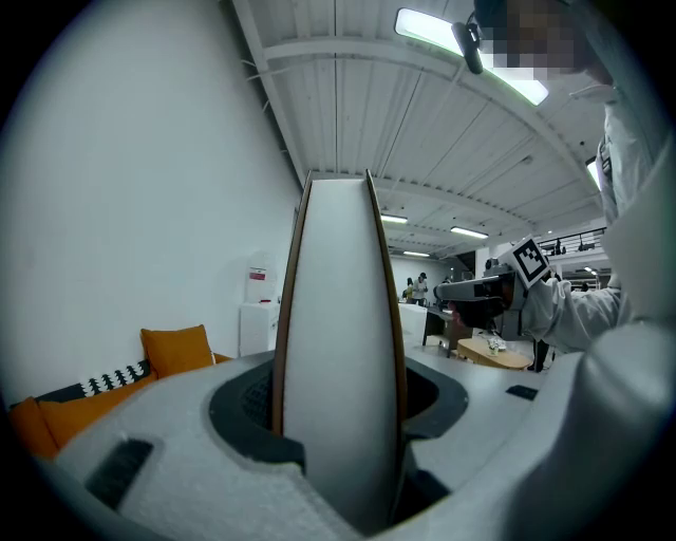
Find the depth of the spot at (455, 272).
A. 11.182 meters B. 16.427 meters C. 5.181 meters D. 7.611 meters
C
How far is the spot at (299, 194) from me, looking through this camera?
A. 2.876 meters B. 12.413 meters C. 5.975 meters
A
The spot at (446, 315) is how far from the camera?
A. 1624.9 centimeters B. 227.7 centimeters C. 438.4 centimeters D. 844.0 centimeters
B
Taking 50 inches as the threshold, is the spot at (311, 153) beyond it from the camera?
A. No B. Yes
B
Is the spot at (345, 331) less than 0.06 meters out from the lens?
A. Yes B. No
B
